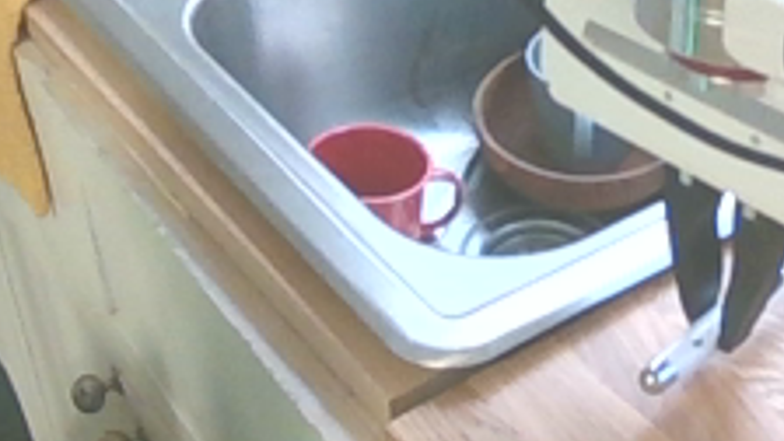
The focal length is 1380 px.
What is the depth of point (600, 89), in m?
0.606
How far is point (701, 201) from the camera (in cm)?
59.9
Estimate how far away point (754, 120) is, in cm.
54.1
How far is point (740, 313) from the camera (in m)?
0.613
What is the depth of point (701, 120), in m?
0.564
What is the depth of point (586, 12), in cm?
59.2
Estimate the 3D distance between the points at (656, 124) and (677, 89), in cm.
2.5
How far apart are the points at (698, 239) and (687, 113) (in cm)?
7.1
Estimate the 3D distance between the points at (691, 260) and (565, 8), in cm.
12.8
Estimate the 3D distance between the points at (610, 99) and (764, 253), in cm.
9.4
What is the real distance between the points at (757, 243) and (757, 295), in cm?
4.3
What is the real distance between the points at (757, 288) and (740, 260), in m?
0.022
